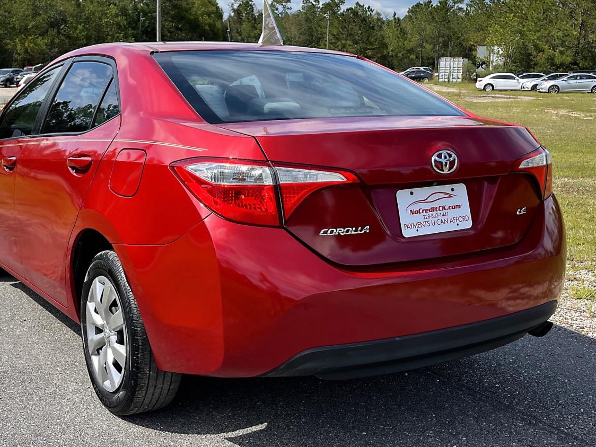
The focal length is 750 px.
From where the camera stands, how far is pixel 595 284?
5.56 meters

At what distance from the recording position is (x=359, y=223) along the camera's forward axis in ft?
8.84

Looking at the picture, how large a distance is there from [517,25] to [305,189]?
74.1 metres

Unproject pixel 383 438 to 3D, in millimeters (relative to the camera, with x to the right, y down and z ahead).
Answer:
(356, 895, 3111)

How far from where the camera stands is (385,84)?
387 cm

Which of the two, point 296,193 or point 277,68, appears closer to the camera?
point 296,193

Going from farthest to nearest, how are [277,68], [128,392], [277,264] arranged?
1. [277,68]
2. [128,392]
3. [277,264]

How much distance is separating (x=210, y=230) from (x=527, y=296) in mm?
1349

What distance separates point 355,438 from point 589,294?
2864 mm

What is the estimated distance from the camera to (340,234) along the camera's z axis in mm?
2661

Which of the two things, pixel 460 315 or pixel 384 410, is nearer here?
pixel 460 315

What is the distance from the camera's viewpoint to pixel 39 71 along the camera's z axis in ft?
15.1

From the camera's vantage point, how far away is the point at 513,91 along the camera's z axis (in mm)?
55587

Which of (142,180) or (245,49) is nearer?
(142,180)

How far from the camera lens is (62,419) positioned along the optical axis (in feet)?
10.6

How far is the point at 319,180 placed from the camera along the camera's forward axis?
2628 mm

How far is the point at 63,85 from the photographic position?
13.3 feet

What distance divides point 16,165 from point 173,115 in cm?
156

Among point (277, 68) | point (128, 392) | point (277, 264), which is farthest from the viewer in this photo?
point (277, 68)

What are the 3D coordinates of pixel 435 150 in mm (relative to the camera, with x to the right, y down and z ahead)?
(517, -274, 2834)

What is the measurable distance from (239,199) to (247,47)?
5.11 feet

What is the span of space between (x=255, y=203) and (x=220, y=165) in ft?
0.64

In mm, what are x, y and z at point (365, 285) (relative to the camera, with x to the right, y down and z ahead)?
(240, 219, 2664)
